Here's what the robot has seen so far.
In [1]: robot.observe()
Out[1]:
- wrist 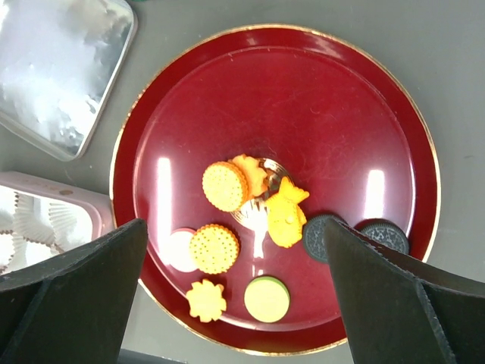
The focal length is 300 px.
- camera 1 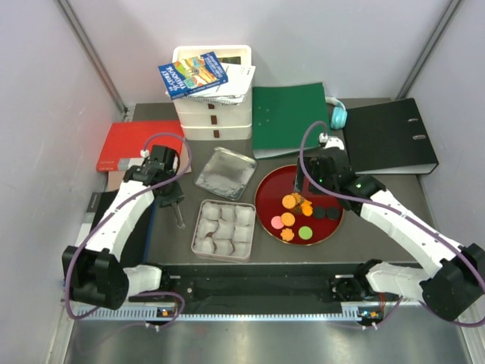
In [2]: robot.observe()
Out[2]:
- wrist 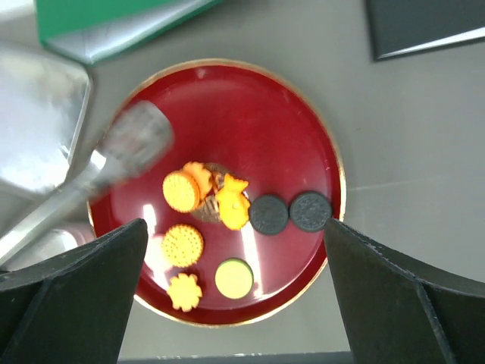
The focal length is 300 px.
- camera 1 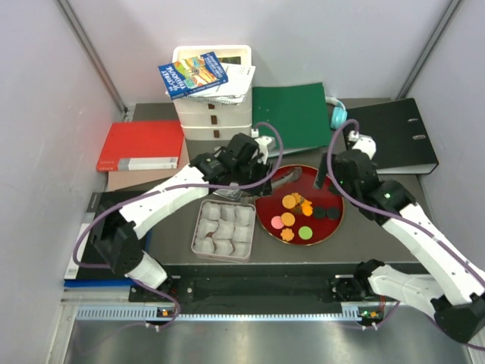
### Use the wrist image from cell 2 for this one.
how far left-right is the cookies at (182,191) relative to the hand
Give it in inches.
2.5 to the left

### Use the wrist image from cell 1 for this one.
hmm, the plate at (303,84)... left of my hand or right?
right

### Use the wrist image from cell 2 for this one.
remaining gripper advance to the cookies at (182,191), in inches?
5.2

